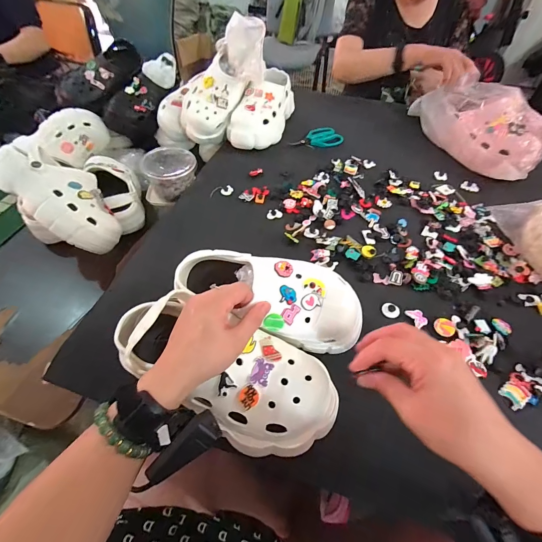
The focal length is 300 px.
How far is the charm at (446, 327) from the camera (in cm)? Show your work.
Edges: (433, 327), (456, 327)
Real span ≈ 3.3 cm
Span in pixels = 456 - 433 = 23 px
Distance = focal length * real span / span in pixels = 300 * 3.3 / 23 = 43.0 cm
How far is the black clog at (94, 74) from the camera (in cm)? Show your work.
Edges: (122, 39), (60, 108)
Real span ≈ 26.0 cm
Span in pixels = sqrt((122 - 60)^2 + (108 - 39)^2) = 93 px
Distance = focal length * real span / span in pixels = 300 * 26.0 / 93 = 83.9 cm
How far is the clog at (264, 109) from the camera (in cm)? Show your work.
Edges: (282, 70), (246, 149)
Real span ≈ 21.9 cm
Span in pixels = sqrt((282 - 246)^2 + (149 - 70)^2) = 87 px
Distance = focal length * real span / span in pixels = 300 * 21.9 / 87 = 75.5 cm
